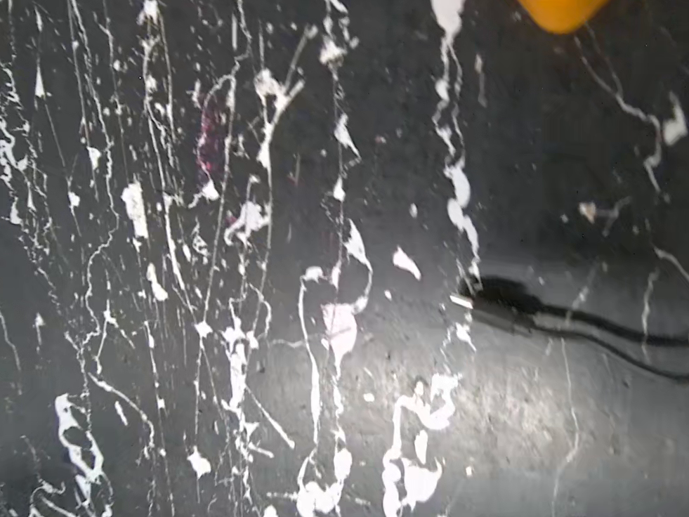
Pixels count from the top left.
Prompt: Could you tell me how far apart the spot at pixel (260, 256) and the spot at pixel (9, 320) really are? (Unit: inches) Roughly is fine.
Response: That's roughly 6 inches.

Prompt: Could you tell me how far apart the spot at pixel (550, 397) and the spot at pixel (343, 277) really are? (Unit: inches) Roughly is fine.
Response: That's roughly 3 inches.

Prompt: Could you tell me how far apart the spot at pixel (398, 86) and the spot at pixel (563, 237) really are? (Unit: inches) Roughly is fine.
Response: That's roughly 3 inches.

